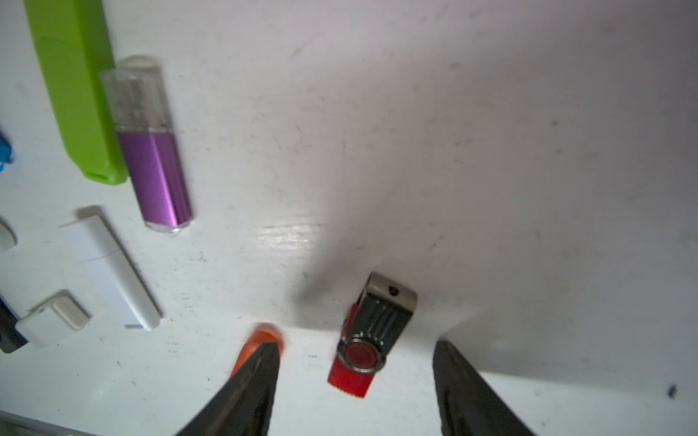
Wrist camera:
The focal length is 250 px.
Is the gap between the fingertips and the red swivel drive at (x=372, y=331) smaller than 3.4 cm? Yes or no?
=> Yes.
